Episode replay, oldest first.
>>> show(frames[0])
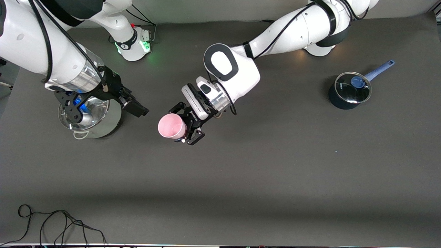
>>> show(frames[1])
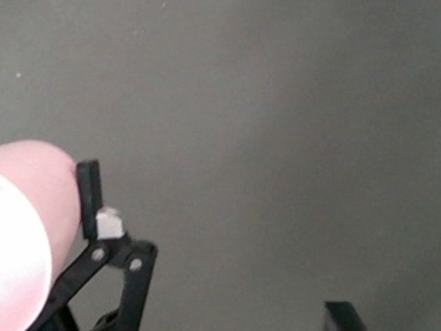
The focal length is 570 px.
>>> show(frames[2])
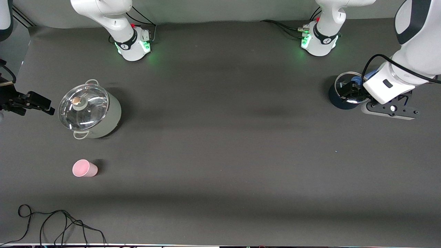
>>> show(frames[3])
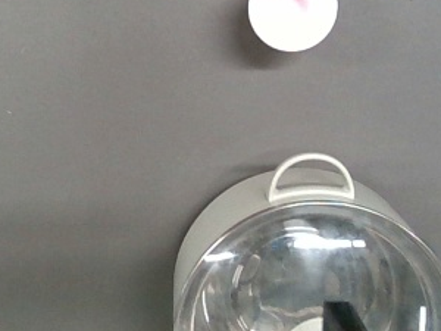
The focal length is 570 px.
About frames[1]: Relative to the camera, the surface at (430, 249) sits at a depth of 0.675 m.
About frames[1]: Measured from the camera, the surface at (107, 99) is 0.612 m away.
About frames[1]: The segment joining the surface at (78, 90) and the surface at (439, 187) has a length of 0.408 m.
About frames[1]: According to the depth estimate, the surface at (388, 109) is 0.609 m from the camera.
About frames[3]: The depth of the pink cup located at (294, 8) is 0.567 m.
